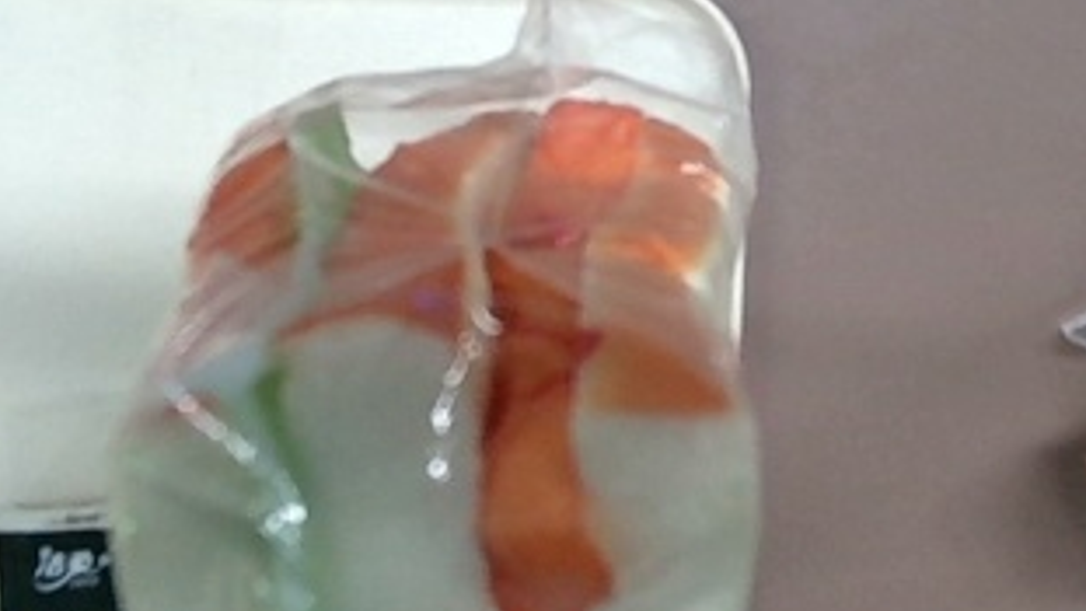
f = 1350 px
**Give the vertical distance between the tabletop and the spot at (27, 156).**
Approximately 0 mm.

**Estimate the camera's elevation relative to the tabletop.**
Approximately 431 mm.

